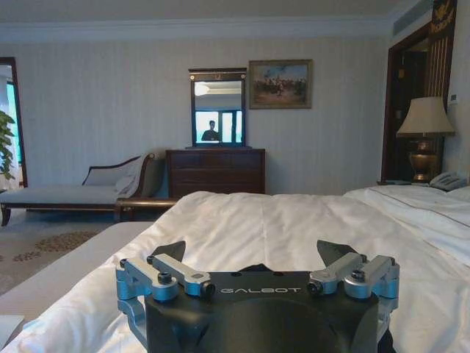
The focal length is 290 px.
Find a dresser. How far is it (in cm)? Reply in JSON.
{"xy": [225, 170], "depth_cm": 336.2}
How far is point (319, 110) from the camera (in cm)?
370.8
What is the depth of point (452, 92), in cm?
244.2
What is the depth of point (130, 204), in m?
1.967
